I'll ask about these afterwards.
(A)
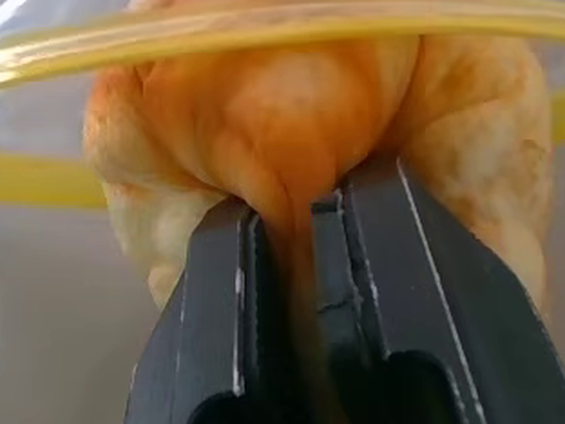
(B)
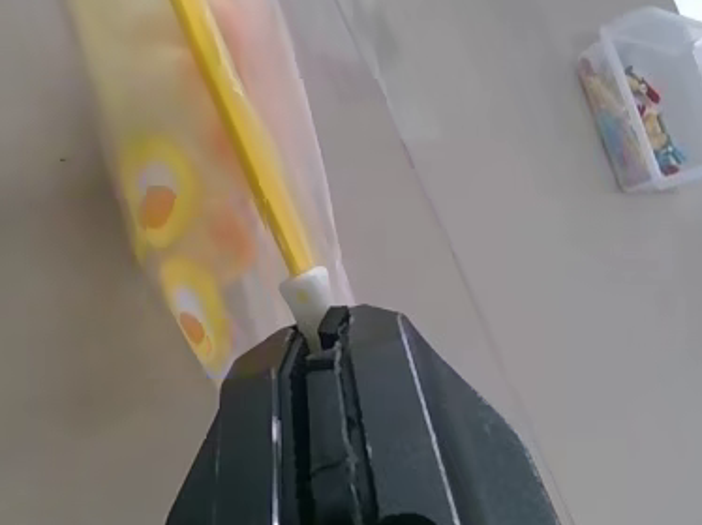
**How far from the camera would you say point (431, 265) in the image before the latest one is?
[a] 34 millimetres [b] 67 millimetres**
b

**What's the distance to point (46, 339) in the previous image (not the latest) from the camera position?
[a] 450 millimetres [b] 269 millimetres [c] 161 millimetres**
c

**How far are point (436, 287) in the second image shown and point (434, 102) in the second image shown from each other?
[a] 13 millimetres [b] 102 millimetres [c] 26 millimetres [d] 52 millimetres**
b

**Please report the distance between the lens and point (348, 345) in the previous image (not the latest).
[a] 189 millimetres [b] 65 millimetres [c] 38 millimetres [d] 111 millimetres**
b

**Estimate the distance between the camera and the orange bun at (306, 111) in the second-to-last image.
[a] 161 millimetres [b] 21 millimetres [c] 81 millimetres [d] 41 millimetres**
c

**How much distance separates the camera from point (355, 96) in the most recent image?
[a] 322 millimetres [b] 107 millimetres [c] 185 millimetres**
a

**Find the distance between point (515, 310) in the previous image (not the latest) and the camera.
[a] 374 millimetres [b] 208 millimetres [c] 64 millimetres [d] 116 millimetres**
c

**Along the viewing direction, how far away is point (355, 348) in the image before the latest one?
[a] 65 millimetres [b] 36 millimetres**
a

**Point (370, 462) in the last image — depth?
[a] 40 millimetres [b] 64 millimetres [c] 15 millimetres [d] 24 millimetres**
b

